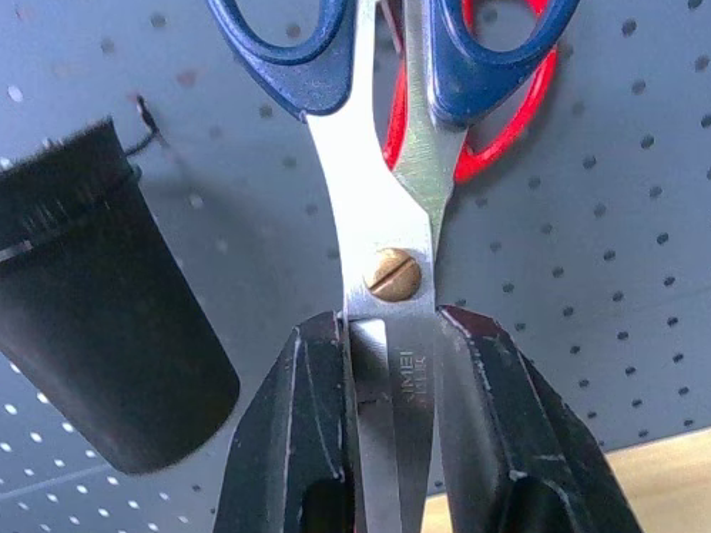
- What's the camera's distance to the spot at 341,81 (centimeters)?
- 9.2 cm.
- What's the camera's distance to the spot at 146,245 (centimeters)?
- 19.1 cm.
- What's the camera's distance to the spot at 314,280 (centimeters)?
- 27.4 cm.
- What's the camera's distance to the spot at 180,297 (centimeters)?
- 20.6 cm.
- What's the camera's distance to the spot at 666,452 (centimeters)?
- 33.4 cm.
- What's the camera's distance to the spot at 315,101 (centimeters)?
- 9.2 cm.
